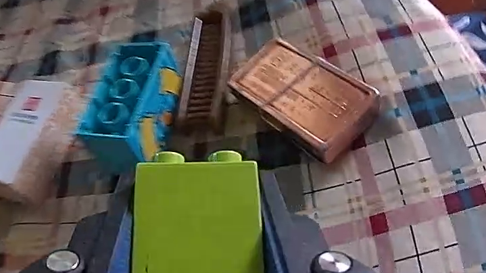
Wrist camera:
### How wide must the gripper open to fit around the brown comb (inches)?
The span of the brown comb from edge to edge is 1.0 inches.

